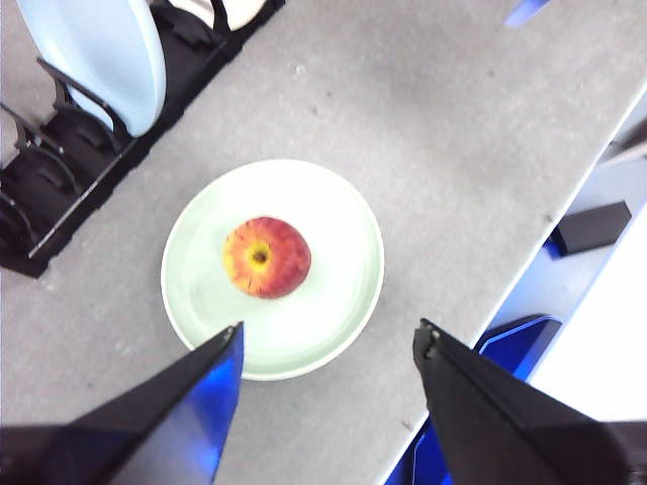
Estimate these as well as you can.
Prompt: Give the position of the apple in the camera frame (x right, y down, z forward), in centimeters.
Response: -5.2, 1.2, 37.7

